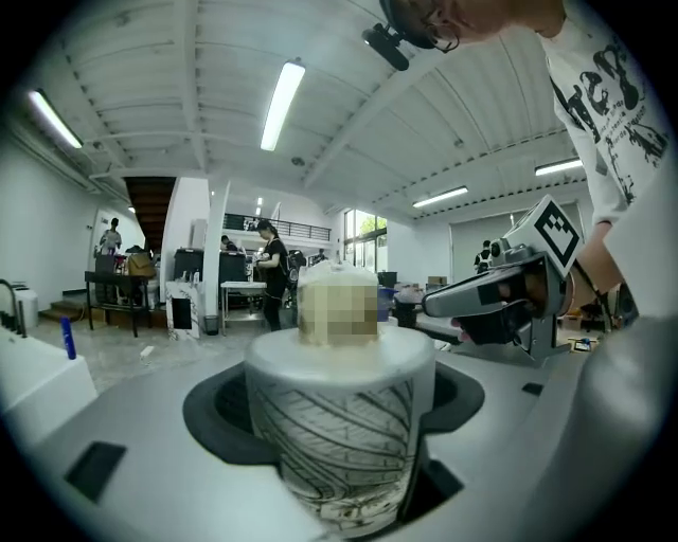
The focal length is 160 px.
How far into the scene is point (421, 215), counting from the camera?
Approx. 5094 mm.
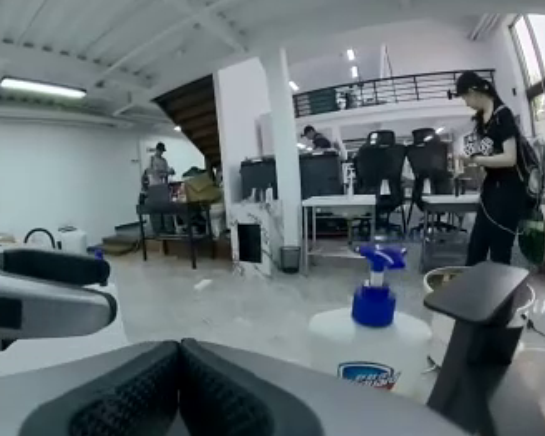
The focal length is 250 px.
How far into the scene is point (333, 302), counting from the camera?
Approx. 2440 mm.
